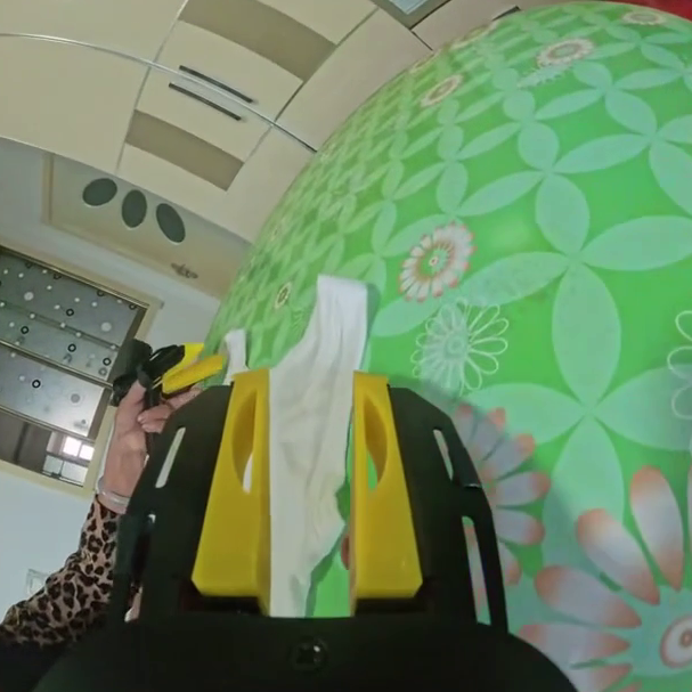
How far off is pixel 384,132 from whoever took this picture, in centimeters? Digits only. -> 42.6
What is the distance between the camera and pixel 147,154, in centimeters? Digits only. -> 86.9
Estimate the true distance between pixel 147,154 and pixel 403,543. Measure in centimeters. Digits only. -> 125.8
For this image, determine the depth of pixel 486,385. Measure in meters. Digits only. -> 0.149
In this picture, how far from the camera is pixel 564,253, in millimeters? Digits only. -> 143
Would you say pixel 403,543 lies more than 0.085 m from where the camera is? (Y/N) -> N
